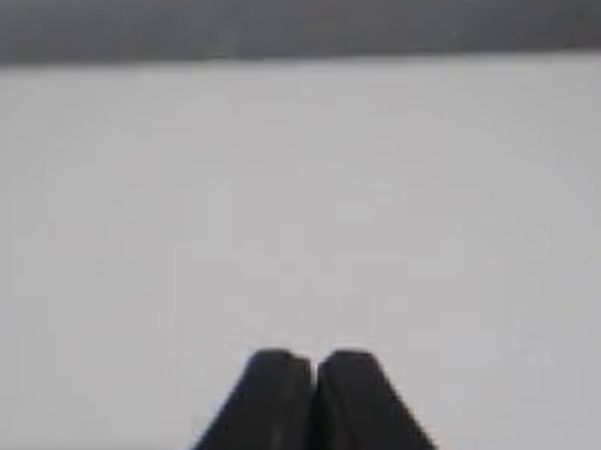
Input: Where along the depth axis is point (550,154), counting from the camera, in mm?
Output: 626 mm.
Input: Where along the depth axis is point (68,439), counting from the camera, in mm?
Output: 423 mm.
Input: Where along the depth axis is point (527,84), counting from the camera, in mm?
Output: 711 mm.
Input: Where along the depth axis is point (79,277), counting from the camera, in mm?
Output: 515 mm.
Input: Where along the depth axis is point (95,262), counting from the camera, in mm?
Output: 526 mm.
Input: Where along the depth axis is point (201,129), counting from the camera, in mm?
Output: 649 mm.
